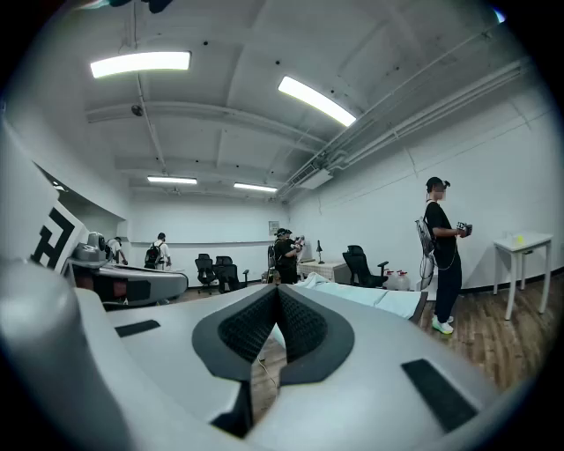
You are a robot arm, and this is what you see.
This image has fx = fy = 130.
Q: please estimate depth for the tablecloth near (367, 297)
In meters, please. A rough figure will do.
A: Roughly 0.76m.
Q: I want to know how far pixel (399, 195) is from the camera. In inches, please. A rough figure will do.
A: Roughly 78in.
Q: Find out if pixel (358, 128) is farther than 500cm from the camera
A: No.
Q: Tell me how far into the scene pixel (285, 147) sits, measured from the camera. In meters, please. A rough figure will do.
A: Roughly 2.90m.
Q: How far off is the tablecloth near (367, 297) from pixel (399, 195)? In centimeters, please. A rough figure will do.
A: Roughly 228cm.
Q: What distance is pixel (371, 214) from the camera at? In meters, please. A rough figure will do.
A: Roughly 2.52m.
